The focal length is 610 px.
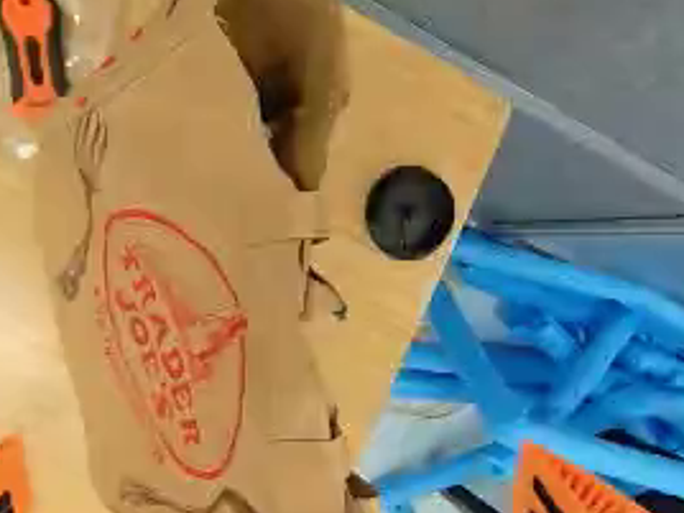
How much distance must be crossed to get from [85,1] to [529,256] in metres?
1.001

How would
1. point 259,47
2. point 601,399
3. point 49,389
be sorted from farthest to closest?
point 601,399 → point 49,389 → point 259,47

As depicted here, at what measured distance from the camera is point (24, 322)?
519 millimetres

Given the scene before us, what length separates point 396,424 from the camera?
4.647ft

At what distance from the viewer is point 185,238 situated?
33.8 centimetres

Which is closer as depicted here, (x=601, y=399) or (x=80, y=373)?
(x=80, y=373)

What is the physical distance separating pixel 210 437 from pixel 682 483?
100.7cm

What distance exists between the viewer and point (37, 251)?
1.720 ft

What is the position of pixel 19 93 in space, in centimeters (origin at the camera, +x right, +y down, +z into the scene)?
(-27.7, -13.9, 51.3)

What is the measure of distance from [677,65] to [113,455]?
0.584m

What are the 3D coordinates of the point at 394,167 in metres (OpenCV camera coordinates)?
(0.048, -0.084, 0.627)

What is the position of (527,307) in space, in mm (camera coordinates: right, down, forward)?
(400, 121, 1394)

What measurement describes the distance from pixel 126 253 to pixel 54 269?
0.136m

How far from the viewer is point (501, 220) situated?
1.288m

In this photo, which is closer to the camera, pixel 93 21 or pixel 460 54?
pixel 93 21

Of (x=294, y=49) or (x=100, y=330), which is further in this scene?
(x=100, y=330)

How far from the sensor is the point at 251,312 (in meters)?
0.313

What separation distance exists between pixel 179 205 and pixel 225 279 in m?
0.048

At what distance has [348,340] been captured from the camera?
624 mm

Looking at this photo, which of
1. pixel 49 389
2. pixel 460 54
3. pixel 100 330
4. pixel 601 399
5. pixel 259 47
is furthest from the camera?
pixel 601 399

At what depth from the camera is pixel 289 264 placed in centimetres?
28.1

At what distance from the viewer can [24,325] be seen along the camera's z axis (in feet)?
1.703

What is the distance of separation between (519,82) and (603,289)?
75.2cm
